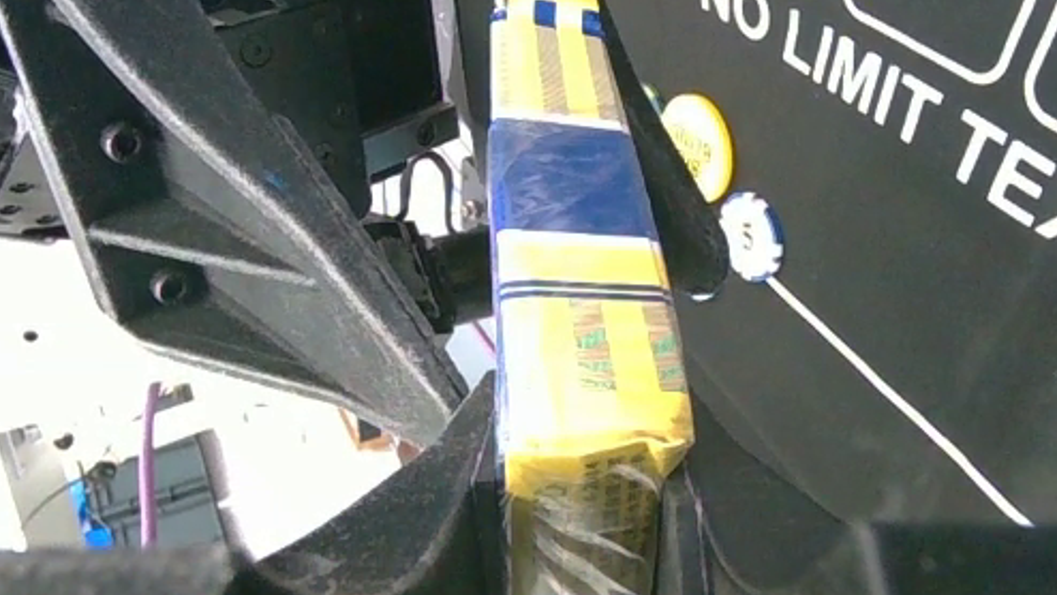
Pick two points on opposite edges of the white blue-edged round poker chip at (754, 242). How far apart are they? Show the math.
Real size ≈ 3.9 cm
Endpoints: (743, 194), (764, 281)
Size in pixels = √((764 - 743)² + (281 - 194)²) = 89 px
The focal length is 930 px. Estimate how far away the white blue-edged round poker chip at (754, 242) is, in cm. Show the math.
Distance from the camera = focal length · real size / size in pixels = 930 · 3.9 / 89 = 40.8 cm
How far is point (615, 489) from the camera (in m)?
0.10
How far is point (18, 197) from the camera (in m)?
0.27
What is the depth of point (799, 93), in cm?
36.0
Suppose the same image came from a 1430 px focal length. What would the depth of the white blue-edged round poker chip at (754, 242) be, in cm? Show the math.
Distance from the camera = focal length · real size / size in pixels = 1430 · 3.9 / 89 = 62.7 cm
